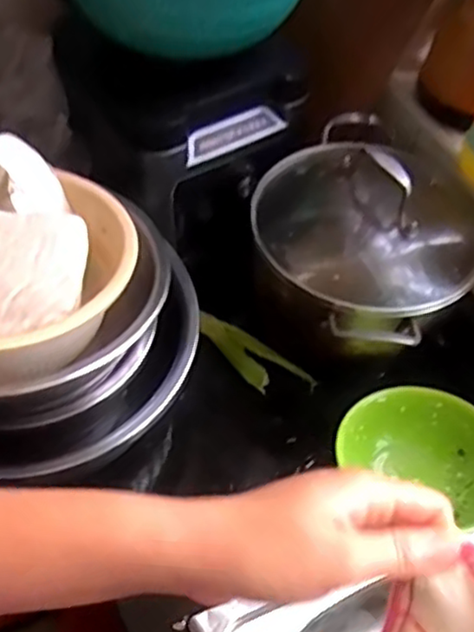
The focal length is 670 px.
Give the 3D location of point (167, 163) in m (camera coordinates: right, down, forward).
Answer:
(-0.075, -0.146, 0.728)

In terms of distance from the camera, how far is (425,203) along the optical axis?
2.527 ft

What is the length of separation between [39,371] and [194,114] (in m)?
0.328

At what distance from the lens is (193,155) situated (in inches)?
28.99

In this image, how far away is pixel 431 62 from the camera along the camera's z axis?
0.802 m

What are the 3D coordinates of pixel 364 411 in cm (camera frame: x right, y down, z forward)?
(12.9, 10.3, 69.9)

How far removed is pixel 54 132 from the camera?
2.619ft

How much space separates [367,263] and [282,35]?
0.862 ft

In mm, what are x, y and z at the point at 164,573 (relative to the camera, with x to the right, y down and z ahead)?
(-29, 102, 248)

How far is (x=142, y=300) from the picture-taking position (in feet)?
1.919

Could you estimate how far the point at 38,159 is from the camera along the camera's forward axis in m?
0.666

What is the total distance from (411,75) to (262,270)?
0.922 feet

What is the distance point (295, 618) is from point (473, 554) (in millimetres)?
384

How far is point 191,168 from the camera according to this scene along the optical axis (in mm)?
742

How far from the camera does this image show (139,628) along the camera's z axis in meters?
0.573

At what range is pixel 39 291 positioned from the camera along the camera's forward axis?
55.3cm
